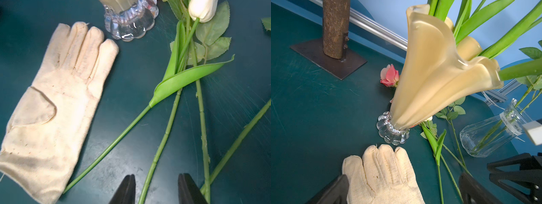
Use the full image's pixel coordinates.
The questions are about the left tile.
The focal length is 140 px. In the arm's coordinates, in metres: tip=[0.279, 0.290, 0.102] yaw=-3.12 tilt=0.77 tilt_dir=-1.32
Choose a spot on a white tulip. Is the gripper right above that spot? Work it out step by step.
White tulip: at (204, 0)
Spot straight below the gripper: (169, 168)
Gap right in the picture ~ 0.053 m
Gap up in the picture ~ 0.187 m
Picture right, in the arm's axes = (cos(yaw), sin(yaw)) = (cos(-3.12), sin(-3.12)) = (-1.000, -0.022)
Picture up, in the arm's axes = (-sin(yaw), cos(yaw)) = (0.022, -1.000)
Move = gap right * picture right + gap up * picture up = 0.053 * (-1.000, -0.022) + 0.187 * (0.022, -1.000) = (-0.049, -0.188) m
Target = tip + move = (0.279, 0.290) + (-0.049, -0.188) = (0.230, 0.102) m
Distance to move = sqrt((-0.049)**2 + (-0.188)**2) = 0.194 m
Lined up (within 0.02 m)? 0.194 >= 0.02, so no
